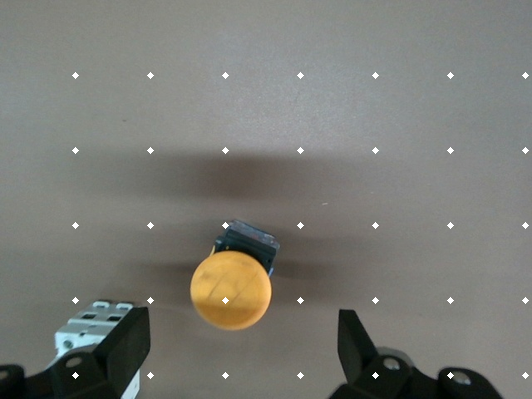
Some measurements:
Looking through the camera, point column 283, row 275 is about twenty-four centimetres away.
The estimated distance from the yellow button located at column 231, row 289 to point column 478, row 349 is twenty-one centimetres.
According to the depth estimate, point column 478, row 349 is twenty-five centimetres from the camera.
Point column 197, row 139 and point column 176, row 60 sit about five centimetres from each other.
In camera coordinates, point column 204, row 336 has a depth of twenty-four centimetres.
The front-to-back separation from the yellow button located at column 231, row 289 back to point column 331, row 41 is six centimetres.
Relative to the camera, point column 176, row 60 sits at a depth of twenty-one centimetres.
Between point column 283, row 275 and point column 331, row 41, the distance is sixteen centimetres.
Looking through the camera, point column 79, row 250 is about twenty-three centimetres away.
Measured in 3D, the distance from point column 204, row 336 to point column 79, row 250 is eleven centimetres.
